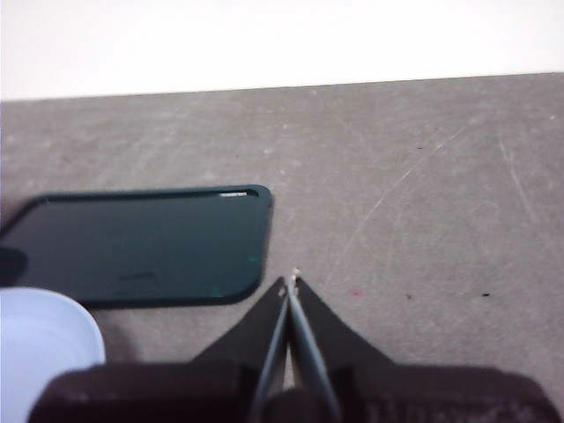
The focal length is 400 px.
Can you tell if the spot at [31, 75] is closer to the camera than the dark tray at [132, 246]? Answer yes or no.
no
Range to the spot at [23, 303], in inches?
roughly 10.9 in
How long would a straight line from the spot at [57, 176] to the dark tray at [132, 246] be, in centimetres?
roughly 20.9 cm
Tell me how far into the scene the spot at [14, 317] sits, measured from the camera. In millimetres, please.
roughly 278 mm
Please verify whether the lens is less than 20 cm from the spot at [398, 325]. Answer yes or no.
no
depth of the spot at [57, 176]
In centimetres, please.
roughly 48.0 cm
